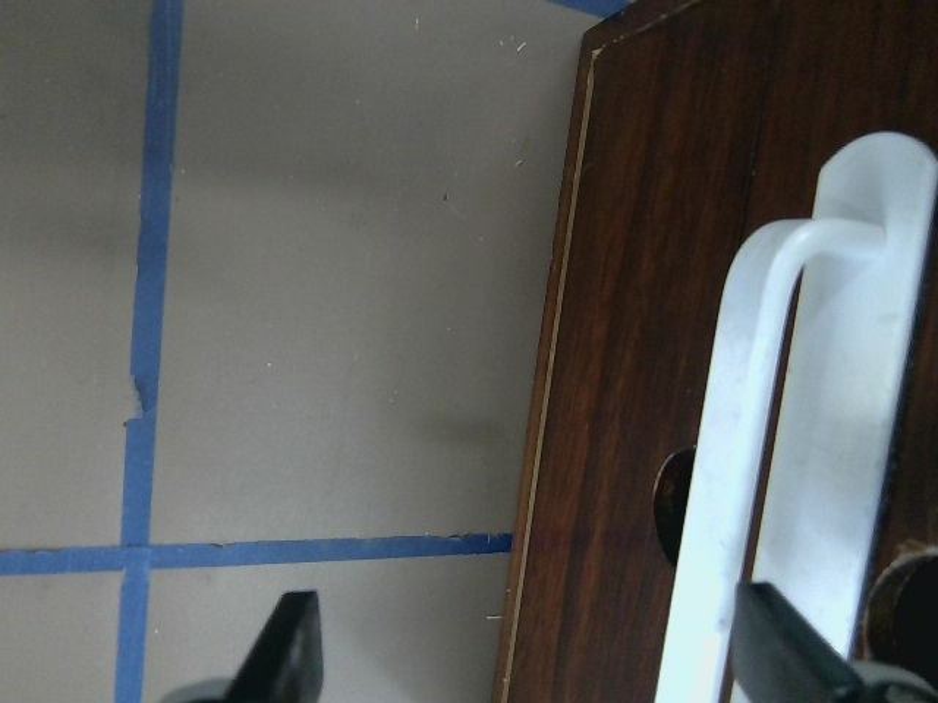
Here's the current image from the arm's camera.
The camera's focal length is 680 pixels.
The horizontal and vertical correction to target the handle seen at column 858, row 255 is 8 cm right and 8 cm up.
